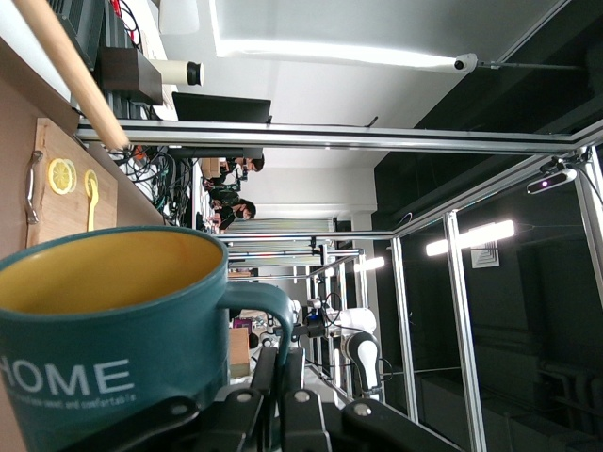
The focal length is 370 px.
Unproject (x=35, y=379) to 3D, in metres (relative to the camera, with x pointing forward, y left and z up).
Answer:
(0.096, 0.072, -0.040)

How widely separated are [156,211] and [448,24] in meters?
3.007

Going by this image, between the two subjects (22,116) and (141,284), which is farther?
(22,116)

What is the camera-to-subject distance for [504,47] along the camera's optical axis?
11.113 ft

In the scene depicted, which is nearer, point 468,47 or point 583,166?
point 583,166

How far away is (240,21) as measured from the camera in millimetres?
2952

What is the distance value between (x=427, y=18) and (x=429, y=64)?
0.385 m

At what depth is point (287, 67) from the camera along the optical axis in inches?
138.10

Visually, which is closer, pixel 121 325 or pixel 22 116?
pixel 121 325

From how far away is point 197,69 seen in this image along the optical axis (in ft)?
3.578

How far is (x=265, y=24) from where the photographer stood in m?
2.999

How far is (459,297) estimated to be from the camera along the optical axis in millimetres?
1447

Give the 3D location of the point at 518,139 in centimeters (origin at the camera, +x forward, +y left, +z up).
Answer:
(87.3, -51.6, 21.7)

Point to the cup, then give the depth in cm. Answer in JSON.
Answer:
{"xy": [113, 330], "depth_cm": 9.7}

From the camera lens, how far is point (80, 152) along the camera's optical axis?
27.63 inches

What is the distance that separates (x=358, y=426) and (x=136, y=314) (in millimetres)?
69

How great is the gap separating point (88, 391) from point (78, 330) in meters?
0.018

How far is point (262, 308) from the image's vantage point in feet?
0.420
